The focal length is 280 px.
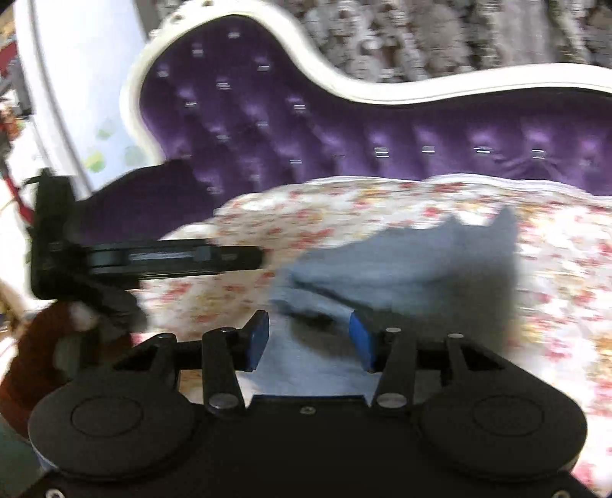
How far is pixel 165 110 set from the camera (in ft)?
1.77

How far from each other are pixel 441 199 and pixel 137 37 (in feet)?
3.03

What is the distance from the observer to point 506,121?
0.30 meters

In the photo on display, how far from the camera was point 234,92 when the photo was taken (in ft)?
1.70

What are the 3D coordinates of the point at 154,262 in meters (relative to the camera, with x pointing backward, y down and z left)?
(-0.146, 0.007, 0.088)

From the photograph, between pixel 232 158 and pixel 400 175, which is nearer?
pixel 400 175

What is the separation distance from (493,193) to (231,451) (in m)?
0.40

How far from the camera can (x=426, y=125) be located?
0.40m

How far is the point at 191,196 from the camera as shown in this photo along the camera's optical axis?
595 millimetres

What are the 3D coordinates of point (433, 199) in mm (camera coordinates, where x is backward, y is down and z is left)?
(-350, -68, -164)

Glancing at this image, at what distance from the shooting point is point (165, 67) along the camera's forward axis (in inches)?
19.86

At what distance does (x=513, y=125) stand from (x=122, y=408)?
0.47 meters

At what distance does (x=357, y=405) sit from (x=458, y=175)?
426mm

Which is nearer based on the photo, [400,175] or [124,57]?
[400,175]

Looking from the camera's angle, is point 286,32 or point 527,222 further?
point 286,32

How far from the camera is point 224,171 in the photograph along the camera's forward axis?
0.61 metres

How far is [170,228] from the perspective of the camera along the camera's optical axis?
0.56 metres

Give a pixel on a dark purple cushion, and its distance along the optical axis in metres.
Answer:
(145,199), 0.536 metres
